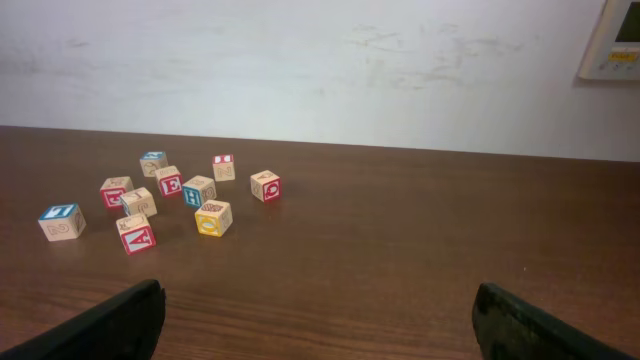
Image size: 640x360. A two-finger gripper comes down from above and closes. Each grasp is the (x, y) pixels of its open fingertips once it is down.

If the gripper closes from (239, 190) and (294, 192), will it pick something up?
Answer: Yes

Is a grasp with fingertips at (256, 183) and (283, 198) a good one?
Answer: Yes

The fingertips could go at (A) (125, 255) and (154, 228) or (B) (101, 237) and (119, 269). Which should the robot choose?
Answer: A

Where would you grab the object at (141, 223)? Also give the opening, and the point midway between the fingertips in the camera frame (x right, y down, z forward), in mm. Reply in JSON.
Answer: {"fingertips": [[113, 247], [162, 231]], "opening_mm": 52, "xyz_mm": [-205, 69, 370]}

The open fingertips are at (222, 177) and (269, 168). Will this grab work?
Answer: No

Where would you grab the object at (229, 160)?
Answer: [[200, 177], [248, 169]]

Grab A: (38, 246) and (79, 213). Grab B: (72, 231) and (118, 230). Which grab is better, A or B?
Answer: A

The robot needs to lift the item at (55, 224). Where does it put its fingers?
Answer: [[36, 229], [98, 224]]

